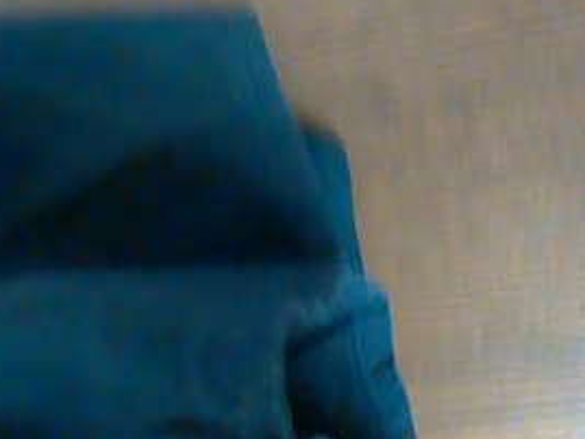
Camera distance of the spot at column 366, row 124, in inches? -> 12.7
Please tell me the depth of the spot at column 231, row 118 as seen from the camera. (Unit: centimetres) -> 32.7
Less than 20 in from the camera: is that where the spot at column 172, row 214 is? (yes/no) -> Yes
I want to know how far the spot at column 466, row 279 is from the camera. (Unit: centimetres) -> 30.5
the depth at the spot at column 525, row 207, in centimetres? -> 30.2
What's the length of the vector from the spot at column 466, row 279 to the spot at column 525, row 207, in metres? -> 0.040
